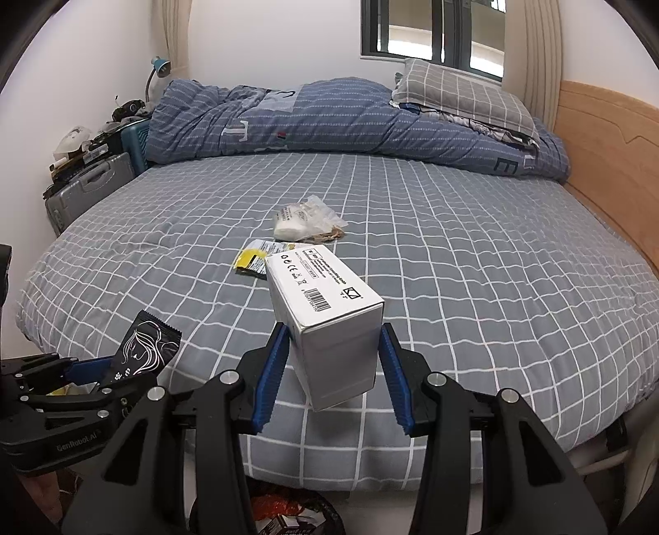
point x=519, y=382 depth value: 8 inches
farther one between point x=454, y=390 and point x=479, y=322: point x=479, y=322
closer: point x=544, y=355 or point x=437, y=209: point x=544, y=355
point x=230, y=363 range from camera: 9 inches
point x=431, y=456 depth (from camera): 2 inches
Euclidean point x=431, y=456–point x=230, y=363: 9 inches
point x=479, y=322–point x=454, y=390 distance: 10 inches
